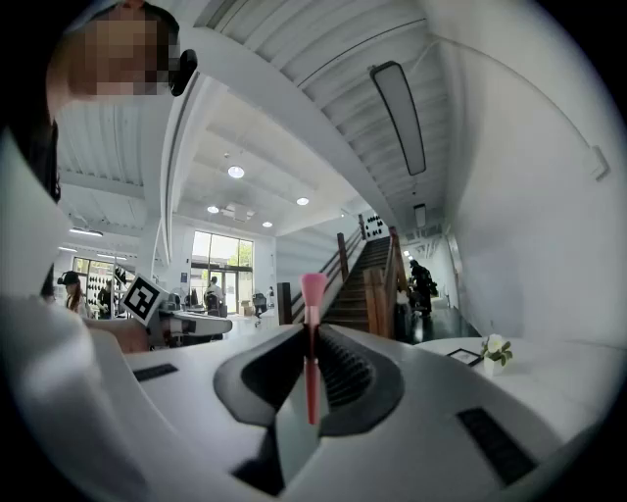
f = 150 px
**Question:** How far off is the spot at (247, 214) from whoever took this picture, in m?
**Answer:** 6.58 meters.

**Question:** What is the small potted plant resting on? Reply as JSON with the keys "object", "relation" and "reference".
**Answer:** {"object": "small potted plant", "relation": "on", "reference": "white table"}

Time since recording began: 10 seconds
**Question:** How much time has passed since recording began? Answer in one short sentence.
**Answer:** 10 seconds have passed since recording began.

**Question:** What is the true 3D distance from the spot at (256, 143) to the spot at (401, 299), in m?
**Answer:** 5.69 meters.

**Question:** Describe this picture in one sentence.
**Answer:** A fisheye view from a gripper shows a bright white indoor space with a wooden staircase, several people, large windows and a small potted plant on a white table.

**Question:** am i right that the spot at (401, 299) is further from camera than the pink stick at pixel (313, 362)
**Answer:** Yes.

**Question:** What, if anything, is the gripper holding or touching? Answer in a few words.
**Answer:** A pink stick-like object

